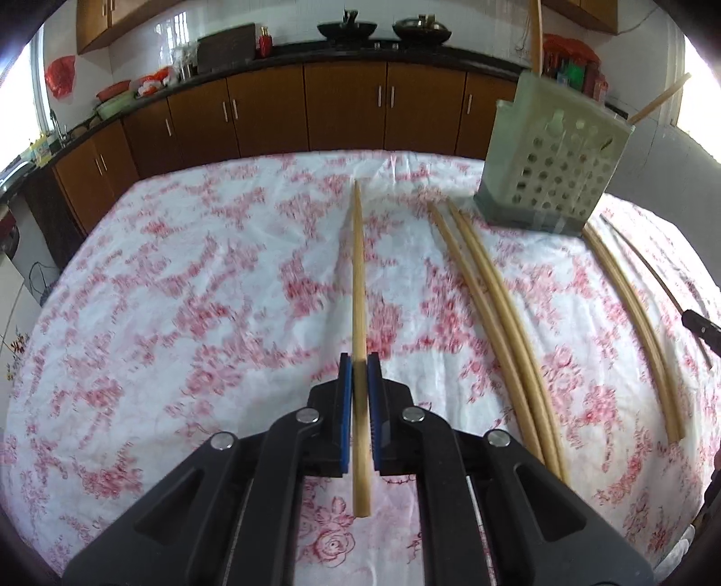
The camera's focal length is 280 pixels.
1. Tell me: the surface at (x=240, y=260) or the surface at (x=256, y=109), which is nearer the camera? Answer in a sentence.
Of the surface at (x=240, y=260) and the surface at (x=256, y=109), the shallower in depth is the surface at (x=240, y=260).
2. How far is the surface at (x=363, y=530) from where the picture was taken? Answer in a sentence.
The camera sees the surface at (x=363, y=530) at a depth of 3.4 inches.
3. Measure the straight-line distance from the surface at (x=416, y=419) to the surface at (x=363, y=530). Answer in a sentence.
A string stretched from the surface at (x=416, y=419) to the surface at (x=363, y=530) would measure 2.7 inches.
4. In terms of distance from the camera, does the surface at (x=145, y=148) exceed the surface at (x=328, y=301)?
yes
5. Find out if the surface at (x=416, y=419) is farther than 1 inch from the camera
yes
